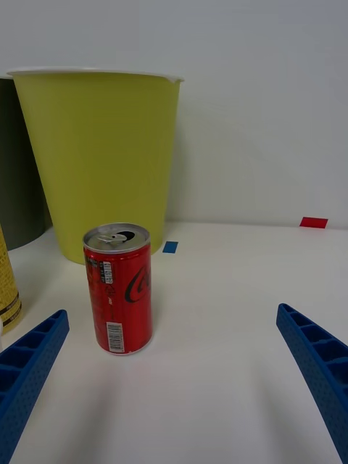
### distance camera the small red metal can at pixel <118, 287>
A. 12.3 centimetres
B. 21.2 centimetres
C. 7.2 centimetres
B.

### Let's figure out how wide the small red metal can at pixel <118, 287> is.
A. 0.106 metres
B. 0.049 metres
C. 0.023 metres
B.

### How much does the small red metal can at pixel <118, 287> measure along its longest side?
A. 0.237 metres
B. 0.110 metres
B.

